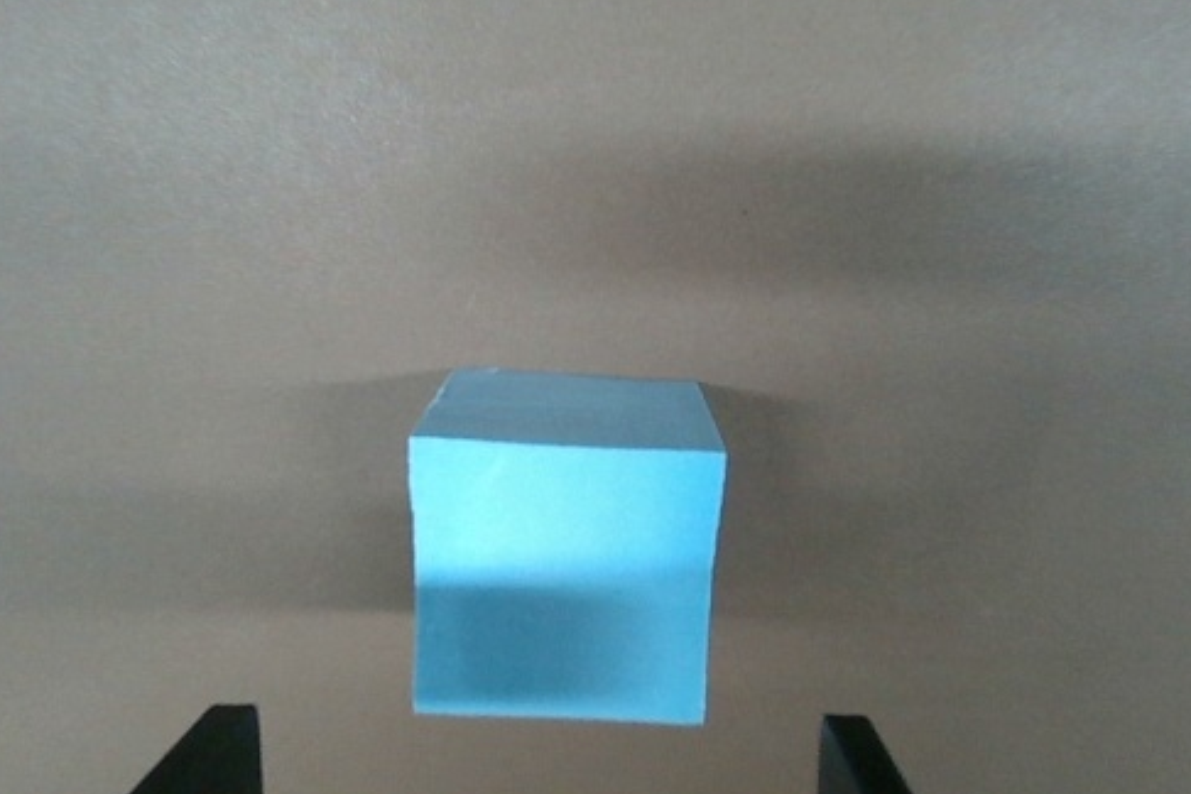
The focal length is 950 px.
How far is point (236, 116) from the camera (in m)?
0.216
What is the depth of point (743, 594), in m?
0.247
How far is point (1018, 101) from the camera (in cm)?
21.8
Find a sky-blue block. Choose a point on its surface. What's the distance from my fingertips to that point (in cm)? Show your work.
Where the fingertips would meet: at (541, 769), depth ≈ 16.4 cm
Sky-blue block: at (569, 491), depth ≈ 17.9 cm
Ahead = object depth − fingertip depth = 17.9 − 16.4 = 1.5 cm
Right of the fingertips ≈ 0.5 cm
Down from the fingertips ≈ -4.7 cm
Distance = √(ahead² + right² + down²) = √(1.5² + 0.5² + (-4.7)²) = 5.0 cm
